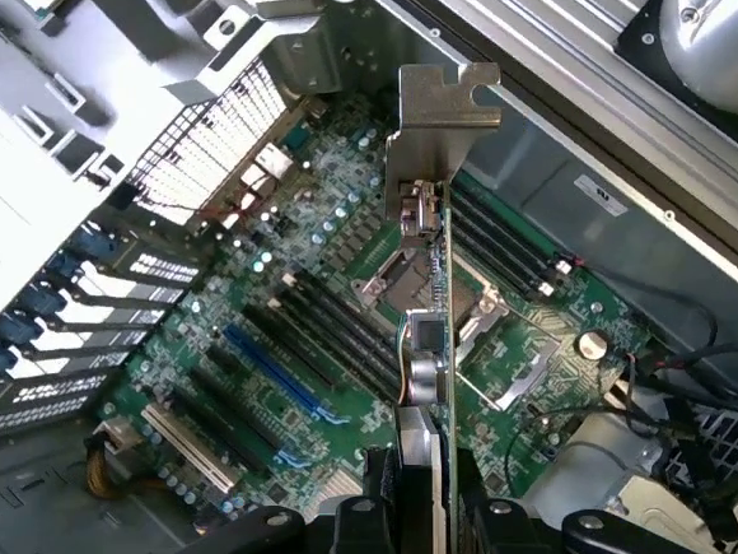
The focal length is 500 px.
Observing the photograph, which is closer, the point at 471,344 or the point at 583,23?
the point at 471,344

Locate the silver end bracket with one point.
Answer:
(438,107)

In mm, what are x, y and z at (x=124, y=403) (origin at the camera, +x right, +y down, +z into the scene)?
(-187, 96, 384)

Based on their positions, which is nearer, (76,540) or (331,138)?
(76,540)

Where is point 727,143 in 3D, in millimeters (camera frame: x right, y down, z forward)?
(289, -108, 393)

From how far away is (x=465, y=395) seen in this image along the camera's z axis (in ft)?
1.20

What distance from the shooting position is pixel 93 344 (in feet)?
1.08

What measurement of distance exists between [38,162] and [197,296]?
19.0cm

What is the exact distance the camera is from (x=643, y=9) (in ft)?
1.32

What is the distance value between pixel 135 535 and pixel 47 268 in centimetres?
17.8

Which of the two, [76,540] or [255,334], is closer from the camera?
[76,540]

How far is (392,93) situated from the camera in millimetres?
357

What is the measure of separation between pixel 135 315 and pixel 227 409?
0.10 metres

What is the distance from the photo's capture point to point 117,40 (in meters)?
0.43

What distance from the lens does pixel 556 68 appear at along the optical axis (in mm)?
409

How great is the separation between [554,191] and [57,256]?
284mm

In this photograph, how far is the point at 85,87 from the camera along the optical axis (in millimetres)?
425

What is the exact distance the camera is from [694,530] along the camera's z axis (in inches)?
10.60
